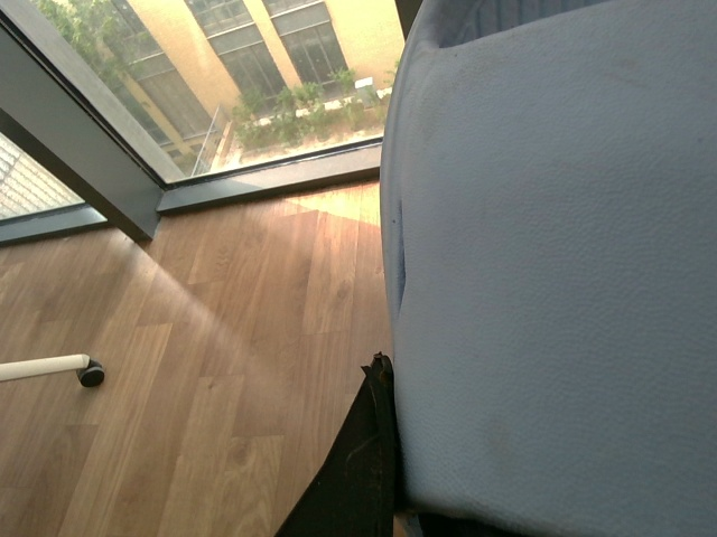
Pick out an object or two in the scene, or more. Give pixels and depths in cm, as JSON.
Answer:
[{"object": "black caster", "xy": [87, 374], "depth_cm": 89.5}]

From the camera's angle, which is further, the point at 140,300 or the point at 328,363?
the point at 140,300

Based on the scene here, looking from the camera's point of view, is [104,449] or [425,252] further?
[104,449]

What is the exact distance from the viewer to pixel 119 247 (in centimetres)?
118.7

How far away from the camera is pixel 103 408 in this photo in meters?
0.872

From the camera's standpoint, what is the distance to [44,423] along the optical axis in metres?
0.896

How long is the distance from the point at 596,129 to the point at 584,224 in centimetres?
1.5

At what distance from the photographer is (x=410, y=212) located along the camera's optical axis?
0.266 feet

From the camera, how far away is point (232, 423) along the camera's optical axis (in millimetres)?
755

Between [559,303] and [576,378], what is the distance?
0.011 m

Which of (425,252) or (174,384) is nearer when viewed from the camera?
(425,252)

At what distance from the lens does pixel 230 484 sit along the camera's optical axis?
0.692 m

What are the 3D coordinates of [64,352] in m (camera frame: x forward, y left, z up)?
(0.997, 0.660, -0.176)

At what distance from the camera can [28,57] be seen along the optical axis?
887mm

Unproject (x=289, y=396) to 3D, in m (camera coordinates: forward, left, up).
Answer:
(0.747, 0.113, -0.204)

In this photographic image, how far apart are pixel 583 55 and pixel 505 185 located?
2.5 cm

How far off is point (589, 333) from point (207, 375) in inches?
33.55

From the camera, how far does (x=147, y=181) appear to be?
3.830 feet
